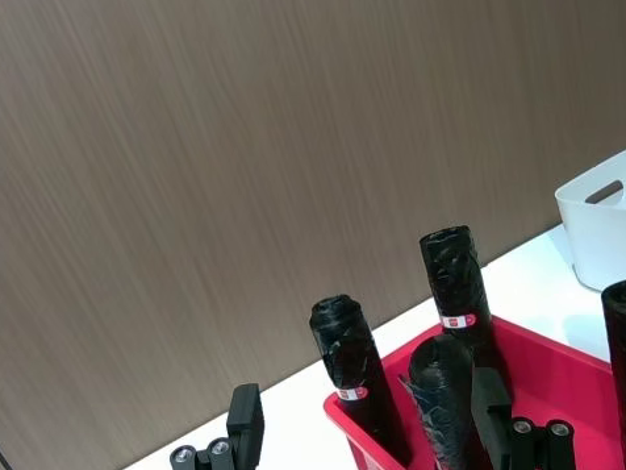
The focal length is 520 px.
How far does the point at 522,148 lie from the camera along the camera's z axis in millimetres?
690

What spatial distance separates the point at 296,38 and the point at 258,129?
0.103 metres

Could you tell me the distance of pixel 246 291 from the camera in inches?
22.72

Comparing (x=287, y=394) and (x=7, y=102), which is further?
(x=287, y=394)

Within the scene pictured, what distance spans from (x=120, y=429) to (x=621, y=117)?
2.609 feet

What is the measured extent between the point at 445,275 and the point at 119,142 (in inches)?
12.74

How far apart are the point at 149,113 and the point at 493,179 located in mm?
439

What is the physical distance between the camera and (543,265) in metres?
0.656

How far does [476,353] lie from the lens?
439 millimetres

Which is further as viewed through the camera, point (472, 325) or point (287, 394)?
point (287, 394)

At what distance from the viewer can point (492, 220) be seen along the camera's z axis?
695 mm

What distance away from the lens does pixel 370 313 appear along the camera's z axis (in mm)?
645

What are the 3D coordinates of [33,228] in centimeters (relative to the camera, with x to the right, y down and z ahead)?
(-25.3, -0.6, 48.4)

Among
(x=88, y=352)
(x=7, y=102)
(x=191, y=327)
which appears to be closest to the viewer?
(x=7, y=102)

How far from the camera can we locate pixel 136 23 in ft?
1.578

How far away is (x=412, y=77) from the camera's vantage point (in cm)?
60.2

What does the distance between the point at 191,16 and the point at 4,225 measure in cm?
25.6

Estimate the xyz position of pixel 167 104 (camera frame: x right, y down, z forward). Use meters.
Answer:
(-0.139, -0.126, 0.506)

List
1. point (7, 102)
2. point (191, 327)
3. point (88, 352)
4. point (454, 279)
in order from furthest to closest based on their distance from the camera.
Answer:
point (191, 327) → point (88, 352) → point (7, 102) → point (454, 279)

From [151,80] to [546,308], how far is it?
481 millimetres

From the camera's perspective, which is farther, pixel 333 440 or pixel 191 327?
pixel 191 327

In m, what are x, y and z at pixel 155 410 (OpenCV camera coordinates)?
(-0.166, 0.185, 0.564)

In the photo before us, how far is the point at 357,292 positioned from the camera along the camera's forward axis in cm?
63.3
